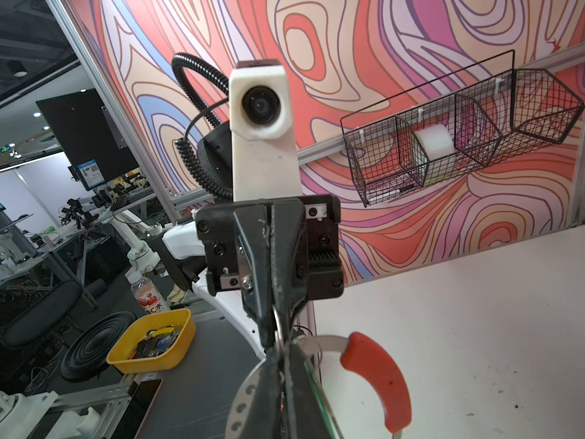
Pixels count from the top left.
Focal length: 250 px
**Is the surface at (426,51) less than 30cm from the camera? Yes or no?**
no

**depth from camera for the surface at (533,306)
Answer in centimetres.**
52.6cm

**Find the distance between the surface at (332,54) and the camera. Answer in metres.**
0.542m

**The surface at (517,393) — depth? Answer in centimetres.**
41.8cm

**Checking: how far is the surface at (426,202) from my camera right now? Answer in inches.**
27.3in

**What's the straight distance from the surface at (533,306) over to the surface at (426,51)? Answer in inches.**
21.2in

